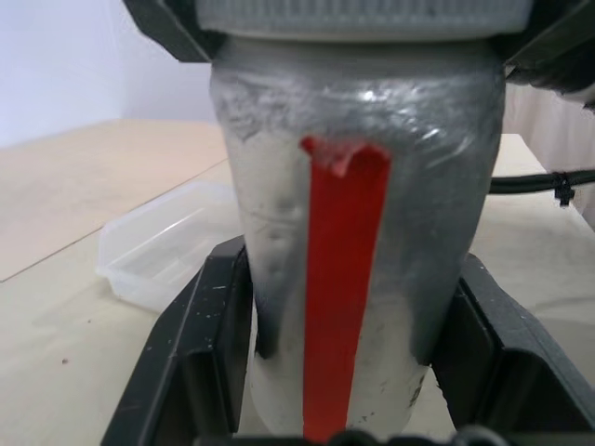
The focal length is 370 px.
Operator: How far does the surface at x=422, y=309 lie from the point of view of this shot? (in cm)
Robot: Close to 6.5 cm.
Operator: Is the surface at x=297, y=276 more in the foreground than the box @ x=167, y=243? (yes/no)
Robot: yes
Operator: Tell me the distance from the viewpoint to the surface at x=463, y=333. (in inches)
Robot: About 2.7 in from the camera.
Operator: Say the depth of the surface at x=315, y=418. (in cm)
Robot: About 8.0 cm.
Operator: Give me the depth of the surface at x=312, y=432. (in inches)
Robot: 3.3 in.
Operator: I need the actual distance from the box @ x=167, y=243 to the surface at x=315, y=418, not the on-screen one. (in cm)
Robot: ~22.8 cm
